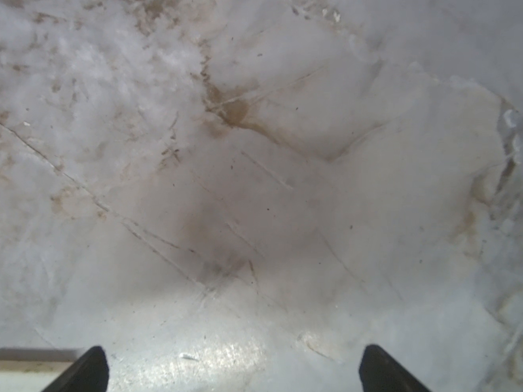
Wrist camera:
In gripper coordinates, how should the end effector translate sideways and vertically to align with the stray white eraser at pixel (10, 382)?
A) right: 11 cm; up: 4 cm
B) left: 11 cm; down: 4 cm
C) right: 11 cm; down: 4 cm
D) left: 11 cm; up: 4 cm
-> B
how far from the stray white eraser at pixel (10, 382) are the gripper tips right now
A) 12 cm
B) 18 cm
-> A
